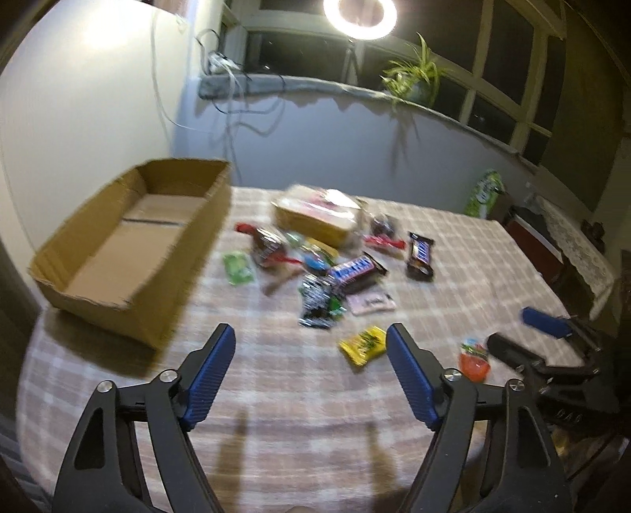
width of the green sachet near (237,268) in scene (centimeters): 3
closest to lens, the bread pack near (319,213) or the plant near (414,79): bread pack
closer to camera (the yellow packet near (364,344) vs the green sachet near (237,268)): yellow packet
